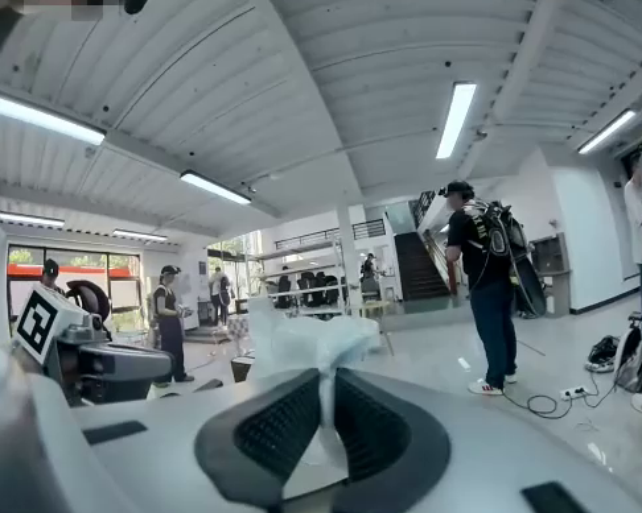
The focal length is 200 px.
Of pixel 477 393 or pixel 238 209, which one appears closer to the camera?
pixel 477 393

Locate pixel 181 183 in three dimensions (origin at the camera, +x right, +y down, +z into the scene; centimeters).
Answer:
(-213.1, -113.7, 266.8)

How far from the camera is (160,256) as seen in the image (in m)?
4.483

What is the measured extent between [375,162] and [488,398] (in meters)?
3.222

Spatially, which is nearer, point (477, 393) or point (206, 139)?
point (477, 393)

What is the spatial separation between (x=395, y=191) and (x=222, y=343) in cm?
478.9

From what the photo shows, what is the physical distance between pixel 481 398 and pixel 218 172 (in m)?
3.872

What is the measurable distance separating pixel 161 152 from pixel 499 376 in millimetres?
3979

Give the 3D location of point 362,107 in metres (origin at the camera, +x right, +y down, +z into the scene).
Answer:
(0.425, -1.617, 1.867)

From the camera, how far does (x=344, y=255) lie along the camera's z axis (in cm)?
373.0

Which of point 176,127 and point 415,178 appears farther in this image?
point 415,178

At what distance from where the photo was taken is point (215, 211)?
3.797 meters

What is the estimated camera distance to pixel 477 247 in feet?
3.684

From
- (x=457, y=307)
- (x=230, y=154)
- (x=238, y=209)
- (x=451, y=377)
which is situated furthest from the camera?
(x=238, y=209)

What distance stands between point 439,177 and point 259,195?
10.860 ft

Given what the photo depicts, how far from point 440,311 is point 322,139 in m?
3.362

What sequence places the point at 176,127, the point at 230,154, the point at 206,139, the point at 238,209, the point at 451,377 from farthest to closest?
the point at 238,209 > the point at 230,154 > the point at 206,139 > the point at 176,127 > the point at 451,377

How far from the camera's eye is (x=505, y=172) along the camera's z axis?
9.354 feet

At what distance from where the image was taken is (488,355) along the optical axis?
3.624ft

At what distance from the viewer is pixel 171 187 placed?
8.801 feet

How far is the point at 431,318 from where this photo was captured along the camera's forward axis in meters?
3.186

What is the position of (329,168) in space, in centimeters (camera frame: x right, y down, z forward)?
(12.3, -136.7, 295.8)

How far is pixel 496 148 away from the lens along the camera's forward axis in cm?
230.2
